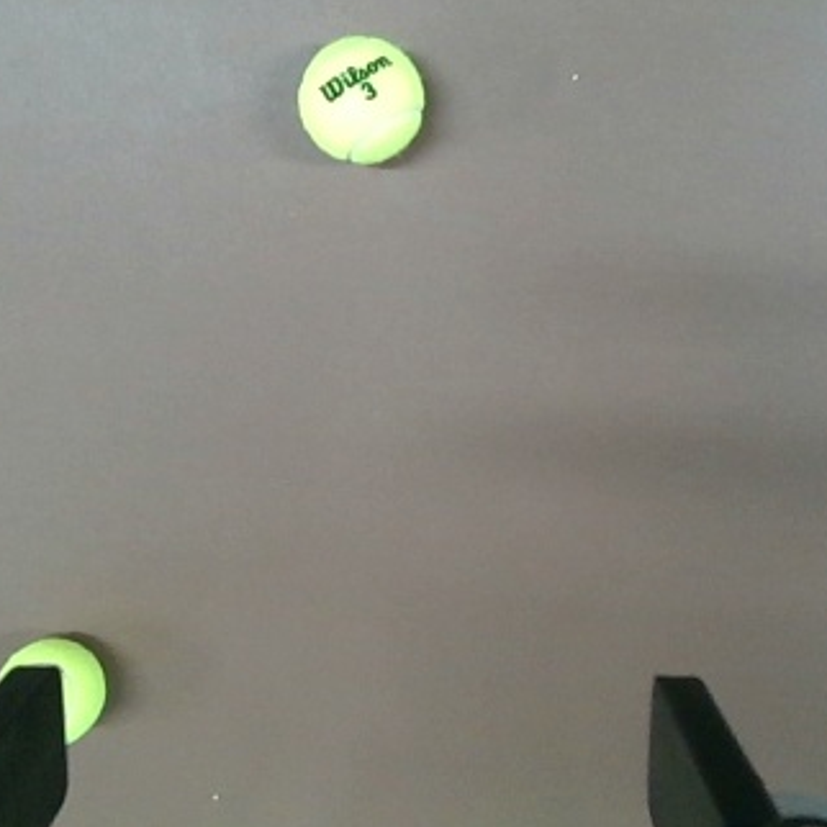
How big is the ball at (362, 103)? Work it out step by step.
Physical span ≈ 6.6 cm
Edge pixels: (362, 37), (362, 163)
Span in the image = 163 - 37 = 126 px
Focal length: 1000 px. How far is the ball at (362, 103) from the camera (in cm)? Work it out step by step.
Distance = focal length * physical span / span in the image = 1000 * 6.6 / 126 = 52.4 cm
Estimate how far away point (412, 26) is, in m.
0.574
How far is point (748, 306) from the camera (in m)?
0.602
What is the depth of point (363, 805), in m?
0.678
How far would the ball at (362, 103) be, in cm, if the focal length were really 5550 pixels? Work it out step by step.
Distance = focal length * physical span / span in the image = 5550 * 6.6 / 126 = 290.7 cm
